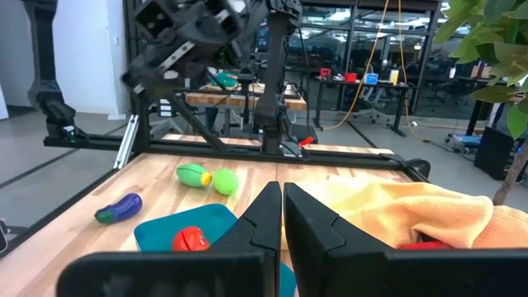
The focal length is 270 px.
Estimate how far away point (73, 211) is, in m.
0.469
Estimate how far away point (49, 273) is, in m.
0.339
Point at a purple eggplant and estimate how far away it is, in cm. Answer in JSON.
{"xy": [125, 209], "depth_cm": 44.8}
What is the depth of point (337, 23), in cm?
436.3
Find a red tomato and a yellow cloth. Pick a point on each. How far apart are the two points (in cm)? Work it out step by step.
Red tomato: at (190, 240), depth: about 33.3 cm
Yellow cloth: at (394, 209), depth: about 32.8 cm
Difference across the image: about 25.4 cm
Depth difference = 33.3 - 32.8 = 0.5 cm
Distance = sqrt(difference across the image^2 + depth difference^2) = sqrt(25.4^2 + 0.5^2) = 25.4 cm
